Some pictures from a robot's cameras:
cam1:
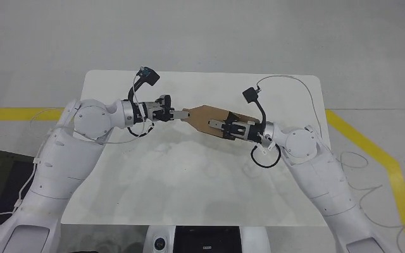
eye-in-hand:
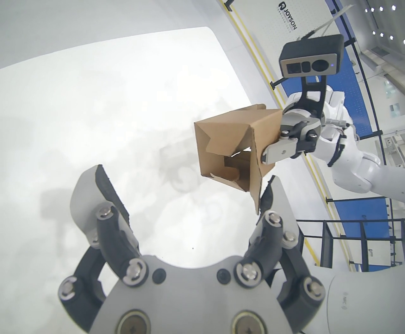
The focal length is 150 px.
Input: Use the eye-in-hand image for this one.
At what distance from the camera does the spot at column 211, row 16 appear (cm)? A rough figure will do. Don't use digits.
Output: one hundred eighty-two centimetres
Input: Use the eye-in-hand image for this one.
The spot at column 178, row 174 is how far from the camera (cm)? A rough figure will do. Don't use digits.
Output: thirty-one centimetres
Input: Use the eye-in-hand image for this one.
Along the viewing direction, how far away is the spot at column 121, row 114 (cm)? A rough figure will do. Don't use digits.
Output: twenty-six centimetres
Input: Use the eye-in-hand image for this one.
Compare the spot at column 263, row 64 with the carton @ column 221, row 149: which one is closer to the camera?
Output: the carton @ column 221, row 149
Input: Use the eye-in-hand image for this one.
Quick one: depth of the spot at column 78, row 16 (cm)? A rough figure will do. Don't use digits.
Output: eighty centimetres
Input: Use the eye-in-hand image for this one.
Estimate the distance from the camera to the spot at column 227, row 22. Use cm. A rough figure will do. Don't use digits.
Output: two hundred nine centimetres
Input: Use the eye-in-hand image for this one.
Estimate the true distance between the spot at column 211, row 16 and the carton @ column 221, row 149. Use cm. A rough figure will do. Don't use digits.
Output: two hundred fifty-five centimetres
